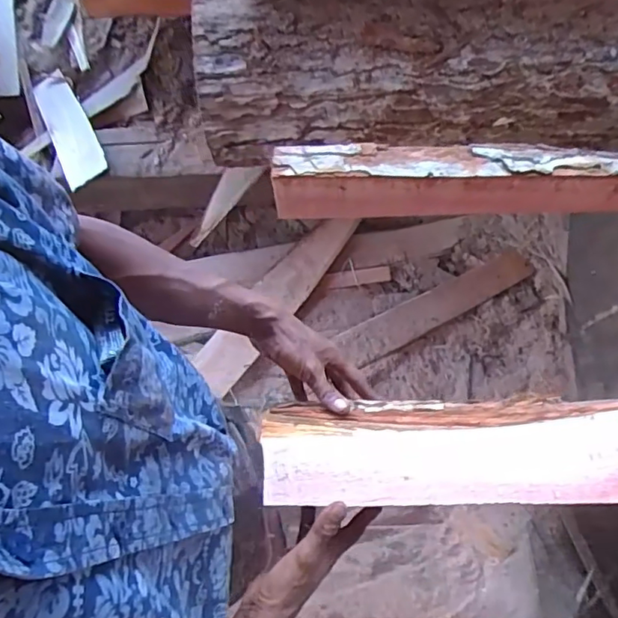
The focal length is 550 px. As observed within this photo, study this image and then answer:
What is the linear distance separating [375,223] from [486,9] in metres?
0.699

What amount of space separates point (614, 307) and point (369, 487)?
0.874 meters

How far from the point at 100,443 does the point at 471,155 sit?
547mm

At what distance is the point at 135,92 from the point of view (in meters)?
1.356

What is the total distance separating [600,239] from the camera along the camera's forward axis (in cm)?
121.5

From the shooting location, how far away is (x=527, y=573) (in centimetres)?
130.5

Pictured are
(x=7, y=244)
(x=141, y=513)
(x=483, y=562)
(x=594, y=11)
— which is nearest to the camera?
(x=7, y=244)

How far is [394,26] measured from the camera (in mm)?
783

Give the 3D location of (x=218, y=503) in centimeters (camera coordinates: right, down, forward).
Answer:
(-7.3, 15.8, 45.0)

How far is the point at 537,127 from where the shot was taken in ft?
2.686

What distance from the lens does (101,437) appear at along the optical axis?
11.67 inches

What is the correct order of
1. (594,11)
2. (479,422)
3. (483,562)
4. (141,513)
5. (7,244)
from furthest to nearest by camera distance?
(483,562) → (594,11) → (479,422) → (141,513) → (7,244)

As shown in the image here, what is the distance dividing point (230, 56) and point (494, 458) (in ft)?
2.156

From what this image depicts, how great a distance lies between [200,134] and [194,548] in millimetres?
1109

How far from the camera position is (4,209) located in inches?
11.02

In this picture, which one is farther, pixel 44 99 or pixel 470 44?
pixel 44 99

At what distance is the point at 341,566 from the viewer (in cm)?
133.9

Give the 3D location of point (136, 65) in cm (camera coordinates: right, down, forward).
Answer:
(-42.5, -60.0, 136.3)

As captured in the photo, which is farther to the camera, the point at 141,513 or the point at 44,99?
the point at 44,99

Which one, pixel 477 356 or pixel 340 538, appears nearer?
pixel 340 538

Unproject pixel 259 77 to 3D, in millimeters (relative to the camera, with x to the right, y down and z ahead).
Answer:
(-73, -341, 816)

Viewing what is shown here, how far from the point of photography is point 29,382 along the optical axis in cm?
25.3

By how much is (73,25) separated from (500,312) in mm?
1307
